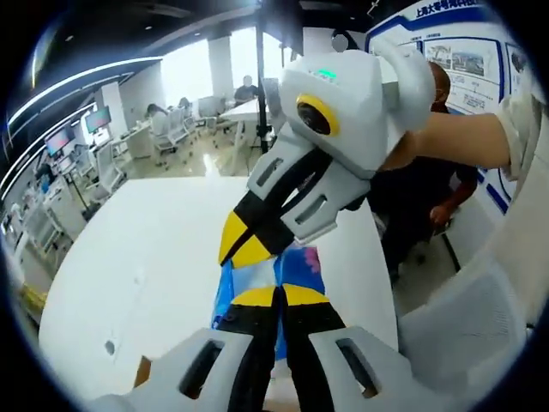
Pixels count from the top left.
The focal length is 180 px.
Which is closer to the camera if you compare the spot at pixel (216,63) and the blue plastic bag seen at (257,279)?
the blue plastic bag seen at (257,279)

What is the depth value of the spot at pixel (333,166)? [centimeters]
12 cm

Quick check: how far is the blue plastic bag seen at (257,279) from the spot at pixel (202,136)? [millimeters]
4268 mm

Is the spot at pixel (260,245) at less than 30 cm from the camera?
yes

